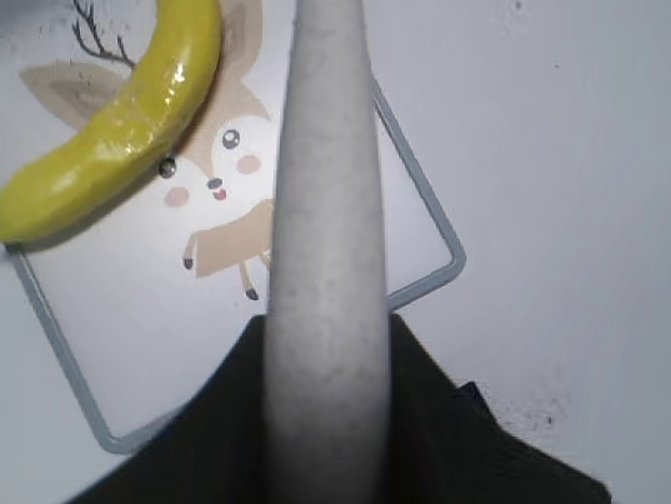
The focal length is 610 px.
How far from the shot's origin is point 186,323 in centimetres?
33.4

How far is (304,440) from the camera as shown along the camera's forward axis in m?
0.08

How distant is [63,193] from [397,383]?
0.856 ft

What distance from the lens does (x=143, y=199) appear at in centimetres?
33.6

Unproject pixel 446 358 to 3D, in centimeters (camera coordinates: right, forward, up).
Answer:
(6.3, 34.7, -6.0)

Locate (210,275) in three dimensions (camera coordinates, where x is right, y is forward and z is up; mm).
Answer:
(-68, 336, -13)

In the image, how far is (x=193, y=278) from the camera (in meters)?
0.34

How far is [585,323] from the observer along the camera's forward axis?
1.159ft

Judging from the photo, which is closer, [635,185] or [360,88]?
[360,88]

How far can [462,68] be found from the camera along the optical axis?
0.36m

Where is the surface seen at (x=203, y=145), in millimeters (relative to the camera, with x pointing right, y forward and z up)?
(-74, 340, 59)

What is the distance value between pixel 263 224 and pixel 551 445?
20.3 centimetres

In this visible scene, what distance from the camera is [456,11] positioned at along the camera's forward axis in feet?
1.18

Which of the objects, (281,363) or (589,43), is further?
(589,43)

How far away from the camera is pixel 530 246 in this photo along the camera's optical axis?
0.35 m

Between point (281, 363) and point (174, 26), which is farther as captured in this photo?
point (174, 26)

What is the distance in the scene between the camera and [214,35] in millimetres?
320

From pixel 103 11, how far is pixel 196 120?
3.13 inches

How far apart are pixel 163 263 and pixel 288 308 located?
260 millimetres

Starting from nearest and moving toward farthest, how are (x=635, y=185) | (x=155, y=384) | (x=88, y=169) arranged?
(x=88, y=169)
(x=155, y=384)
(x=635, y=185)

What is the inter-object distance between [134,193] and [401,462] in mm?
285

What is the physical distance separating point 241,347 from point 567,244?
29.4 cm

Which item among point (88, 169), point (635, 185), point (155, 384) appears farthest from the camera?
point (635, 185)
